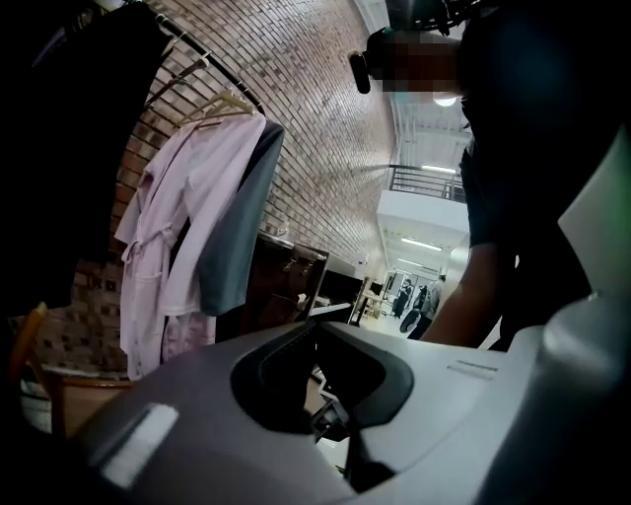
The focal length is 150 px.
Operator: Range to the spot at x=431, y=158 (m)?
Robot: 3.426 metres
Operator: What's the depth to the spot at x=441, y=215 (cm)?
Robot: 243.4 centimetres
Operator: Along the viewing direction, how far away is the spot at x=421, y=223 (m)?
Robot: 2.702 metres
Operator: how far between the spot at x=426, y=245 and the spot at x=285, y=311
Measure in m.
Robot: 4.652 metres
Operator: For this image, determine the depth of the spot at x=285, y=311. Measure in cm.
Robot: 51.7 centimetres
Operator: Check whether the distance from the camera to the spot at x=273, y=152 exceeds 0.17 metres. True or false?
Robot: true
